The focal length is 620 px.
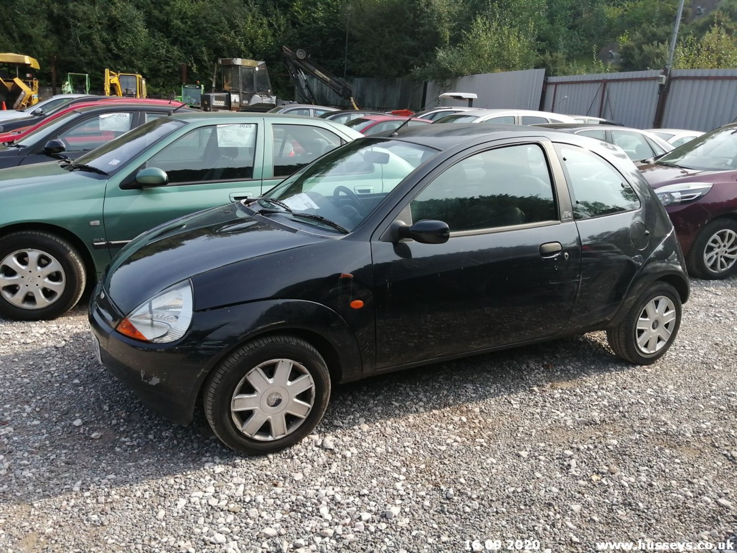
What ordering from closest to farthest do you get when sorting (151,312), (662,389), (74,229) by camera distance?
1. (151,312)
2. (662,389)
3. (74,229)

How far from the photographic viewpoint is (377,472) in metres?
3.24

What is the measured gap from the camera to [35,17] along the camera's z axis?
35531 millimetres

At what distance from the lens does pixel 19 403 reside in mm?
3750

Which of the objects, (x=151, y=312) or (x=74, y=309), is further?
(x=74, y=309)

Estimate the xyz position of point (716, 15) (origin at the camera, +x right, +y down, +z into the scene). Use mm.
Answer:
(22213, -16675, 39344)

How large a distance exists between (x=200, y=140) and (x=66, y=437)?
9.99 feet

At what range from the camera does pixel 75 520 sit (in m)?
2.80

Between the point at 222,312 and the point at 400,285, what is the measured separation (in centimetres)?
100

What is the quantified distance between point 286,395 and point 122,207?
280 cm

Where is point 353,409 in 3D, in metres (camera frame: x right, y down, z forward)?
(-0.09, 0.83, 3.86)

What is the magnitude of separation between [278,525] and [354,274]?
131 cm

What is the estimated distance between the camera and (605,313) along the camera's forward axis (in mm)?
4211

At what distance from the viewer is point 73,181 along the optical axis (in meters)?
5.21

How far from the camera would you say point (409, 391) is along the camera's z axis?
408 centimetres

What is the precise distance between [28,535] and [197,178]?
349 cm

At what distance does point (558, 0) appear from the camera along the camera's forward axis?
41875 millimetres

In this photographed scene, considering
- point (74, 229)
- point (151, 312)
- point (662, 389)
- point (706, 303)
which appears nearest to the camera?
point (151, 312)

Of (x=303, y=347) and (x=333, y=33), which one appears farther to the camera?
(x=333, y=33)

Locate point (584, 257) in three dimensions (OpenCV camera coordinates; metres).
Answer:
(1.39, -0.13, 3.97)

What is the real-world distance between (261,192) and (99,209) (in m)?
1.39

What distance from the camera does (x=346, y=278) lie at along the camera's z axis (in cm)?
333

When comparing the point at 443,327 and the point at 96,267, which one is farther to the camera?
the point at 96,267
